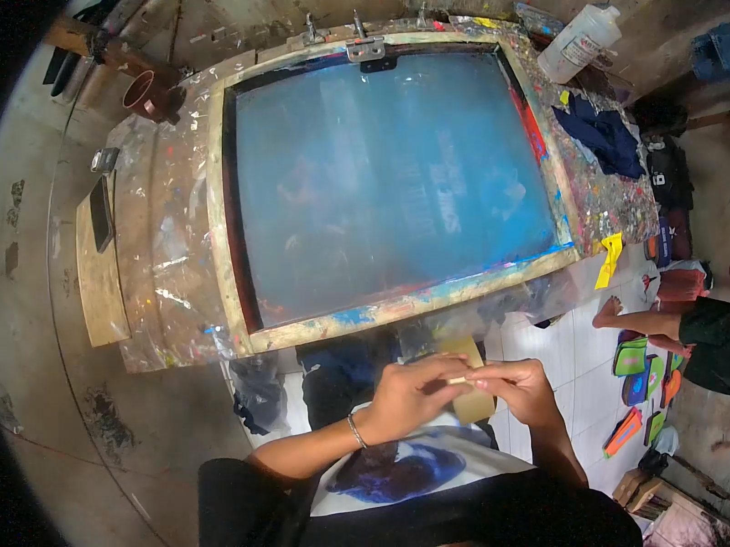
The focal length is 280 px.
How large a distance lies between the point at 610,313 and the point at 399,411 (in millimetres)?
1470

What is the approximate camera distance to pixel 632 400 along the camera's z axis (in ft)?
3.408

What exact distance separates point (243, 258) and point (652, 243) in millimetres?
1869

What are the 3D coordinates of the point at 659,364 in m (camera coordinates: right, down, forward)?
(2.003, 0.663, 1.028)

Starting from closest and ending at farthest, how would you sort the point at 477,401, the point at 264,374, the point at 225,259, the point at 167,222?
the point at 477,401 → the point at 225,259 → the point at 167,222 → the point at 264,374

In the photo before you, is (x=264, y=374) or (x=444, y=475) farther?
(x=264, y=374)

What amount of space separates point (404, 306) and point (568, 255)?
267mm

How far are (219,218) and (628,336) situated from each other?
192.0 centimetres

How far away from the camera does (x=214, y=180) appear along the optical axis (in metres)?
0.351

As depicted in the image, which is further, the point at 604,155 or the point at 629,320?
the point at 629,320

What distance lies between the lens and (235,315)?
35.2cm

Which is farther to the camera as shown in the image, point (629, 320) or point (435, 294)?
point (629, 320)

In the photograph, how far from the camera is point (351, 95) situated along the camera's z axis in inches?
15.25

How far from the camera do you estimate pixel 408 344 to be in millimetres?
400

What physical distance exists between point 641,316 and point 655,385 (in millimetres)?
682

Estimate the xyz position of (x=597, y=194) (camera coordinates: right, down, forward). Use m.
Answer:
(0.432, -0.153, 0.378)

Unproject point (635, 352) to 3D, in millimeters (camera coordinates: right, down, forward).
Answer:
(1608, 494, 1042)

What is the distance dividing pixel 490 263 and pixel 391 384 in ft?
0.755

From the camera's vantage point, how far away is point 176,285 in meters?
0.398

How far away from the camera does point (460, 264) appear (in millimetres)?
382

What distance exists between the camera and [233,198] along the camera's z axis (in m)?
0.388

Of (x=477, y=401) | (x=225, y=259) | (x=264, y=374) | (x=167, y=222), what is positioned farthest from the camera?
(x=264, y=374)

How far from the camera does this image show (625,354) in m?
1.050
